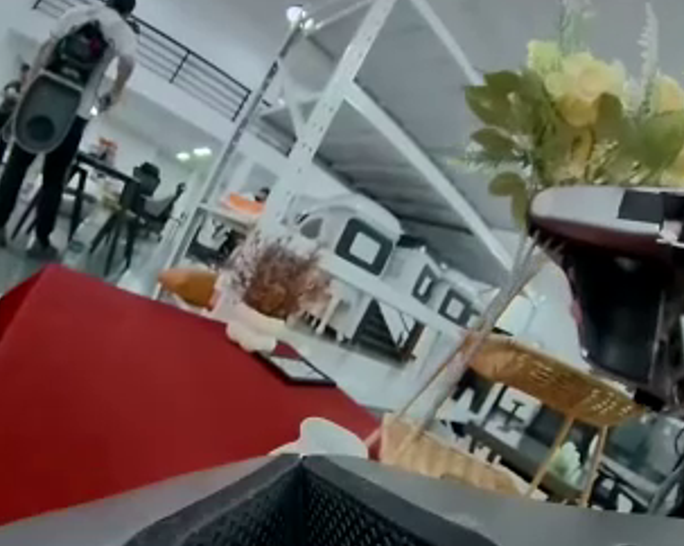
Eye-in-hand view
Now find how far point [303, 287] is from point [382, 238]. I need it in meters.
approximately 0.63 meters
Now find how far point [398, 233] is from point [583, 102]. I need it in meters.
approximately 1.09 meters
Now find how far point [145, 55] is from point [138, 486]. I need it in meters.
approximately 6.62 meters
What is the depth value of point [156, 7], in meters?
approximately 4.36 meters
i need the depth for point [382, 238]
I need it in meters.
approximately 1.22 meters
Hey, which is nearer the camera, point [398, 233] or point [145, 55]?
point [398, 233]
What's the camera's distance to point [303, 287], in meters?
approximately 0.65 meters
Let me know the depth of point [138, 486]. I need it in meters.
approximately 0.19 meters
